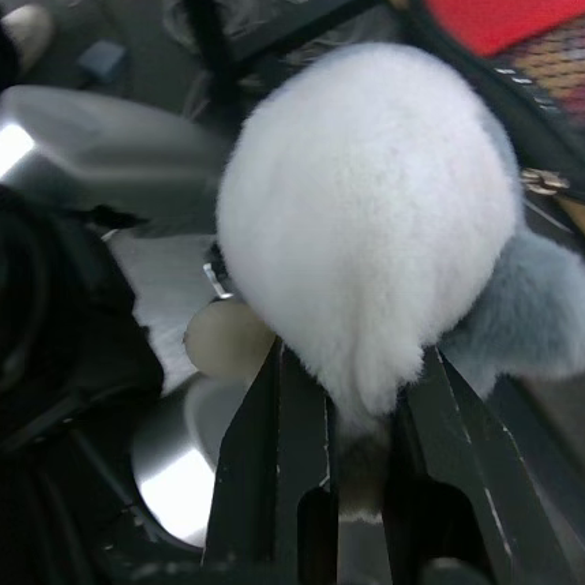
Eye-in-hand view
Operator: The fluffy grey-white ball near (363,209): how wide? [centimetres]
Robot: 4.5 cm
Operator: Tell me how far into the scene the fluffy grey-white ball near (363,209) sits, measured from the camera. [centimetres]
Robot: 6.5 cm
